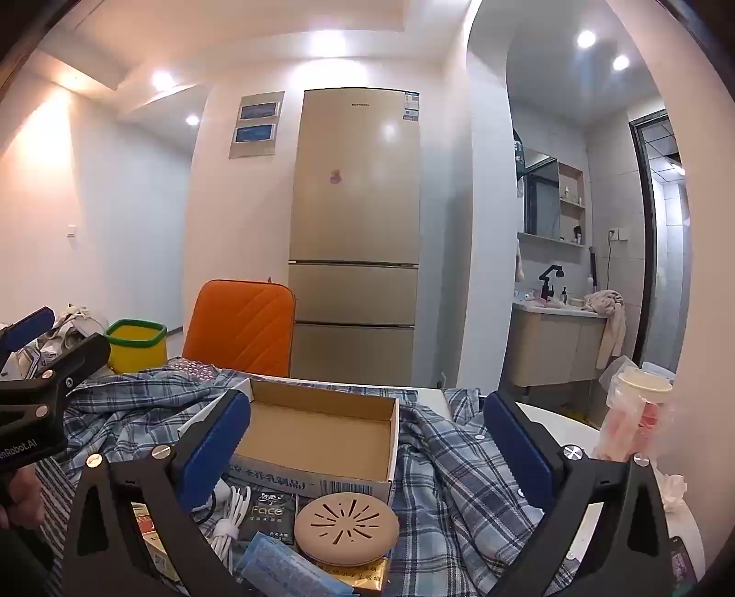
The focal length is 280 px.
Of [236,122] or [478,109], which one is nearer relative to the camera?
[478,109]

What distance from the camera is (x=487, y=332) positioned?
47.87 inches

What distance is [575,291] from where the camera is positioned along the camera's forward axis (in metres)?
1.591

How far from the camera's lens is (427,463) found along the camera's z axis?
0.915ft

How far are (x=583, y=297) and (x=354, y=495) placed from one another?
2.107m

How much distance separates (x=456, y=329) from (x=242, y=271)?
126.3 centimetres

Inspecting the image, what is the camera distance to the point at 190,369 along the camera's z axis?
45.2 centimetres

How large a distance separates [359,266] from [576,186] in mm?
1761

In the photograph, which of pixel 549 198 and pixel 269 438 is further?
pixel 549 198

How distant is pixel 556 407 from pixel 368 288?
1766mm

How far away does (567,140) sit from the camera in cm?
144.2

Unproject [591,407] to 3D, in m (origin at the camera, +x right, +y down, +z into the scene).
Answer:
(1.596, 0.691, 1.433)

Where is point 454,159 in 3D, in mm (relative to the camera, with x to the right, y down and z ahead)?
(483, -829, 1348)

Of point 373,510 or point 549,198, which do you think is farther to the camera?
point 549,198

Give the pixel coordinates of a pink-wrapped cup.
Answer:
(639, 413)

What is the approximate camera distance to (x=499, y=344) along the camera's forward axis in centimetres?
122.5

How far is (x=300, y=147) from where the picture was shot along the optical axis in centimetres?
101.2

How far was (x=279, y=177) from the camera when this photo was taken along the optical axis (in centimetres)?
150.2

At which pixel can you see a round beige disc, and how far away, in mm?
[347, 528], 167 mm
